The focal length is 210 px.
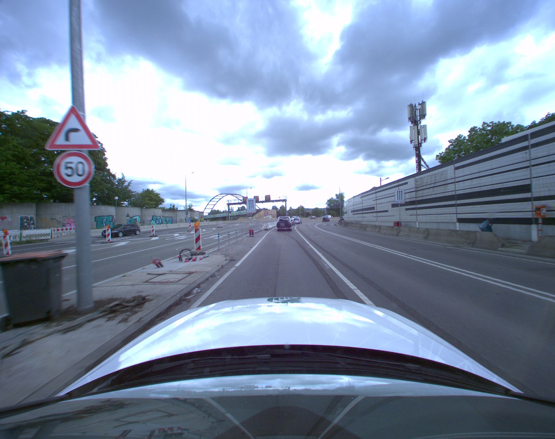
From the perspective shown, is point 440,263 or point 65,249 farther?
point 65,249

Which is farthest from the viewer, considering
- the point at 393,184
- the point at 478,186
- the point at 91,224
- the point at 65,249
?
the point at 91,224

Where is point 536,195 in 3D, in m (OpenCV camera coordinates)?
(11.14, -0.98, 9.08)

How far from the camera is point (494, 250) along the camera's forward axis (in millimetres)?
9465

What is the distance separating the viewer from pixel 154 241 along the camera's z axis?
1733 centimetres

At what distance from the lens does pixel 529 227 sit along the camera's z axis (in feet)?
30.9

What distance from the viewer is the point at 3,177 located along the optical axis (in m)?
21.0

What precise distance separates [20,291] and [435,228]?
685 inches

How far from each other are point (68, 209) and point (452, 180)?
136 feet

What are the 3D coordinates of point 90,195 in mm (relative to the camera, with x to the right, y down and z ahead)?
(-25578, -3019, 27842)

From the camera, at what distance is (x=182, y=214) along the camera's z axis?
4954 centimetres

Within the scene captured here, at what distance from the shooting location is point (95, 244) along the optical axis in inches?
670

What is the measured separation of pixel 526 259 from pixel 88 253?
19627 mm

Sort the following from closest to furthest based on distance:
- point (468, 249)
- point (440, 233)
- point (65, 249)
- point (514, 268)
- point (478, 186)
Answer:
point (514, 268), point (468, 249), point (478, 186), point (440, 233), point (65, 249)

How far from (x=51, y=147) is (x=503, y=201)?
1652cm

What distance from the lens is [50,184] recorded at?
82.9 feet

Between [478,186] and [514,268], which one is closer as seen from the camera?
[514,268]

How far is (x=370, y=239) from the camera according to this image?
1575 centimetres

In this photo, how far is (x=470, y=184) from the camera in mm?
12212

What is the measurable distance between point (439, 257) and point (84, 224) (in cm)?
4109

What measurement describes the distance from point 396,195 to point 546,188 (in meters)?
9.94

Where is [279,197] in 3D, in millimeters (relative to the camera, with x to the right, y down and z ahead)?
(-467, -5499, 57131)
